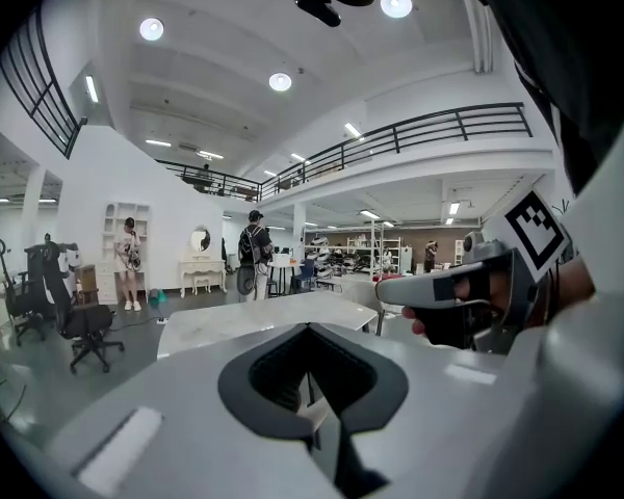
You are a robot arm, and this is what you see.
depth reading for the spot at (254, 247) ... 7 ft.
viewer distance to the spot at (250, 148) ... 17 ft.
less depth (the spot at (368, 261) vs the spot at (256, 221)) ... The spot at (256, 221).
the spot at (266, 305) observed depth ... 3 ft.
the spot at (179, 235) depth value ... 8 ft.
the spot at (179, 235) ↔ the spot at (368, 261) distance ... 12 ft.
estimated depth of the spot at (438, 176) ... 6 ft.
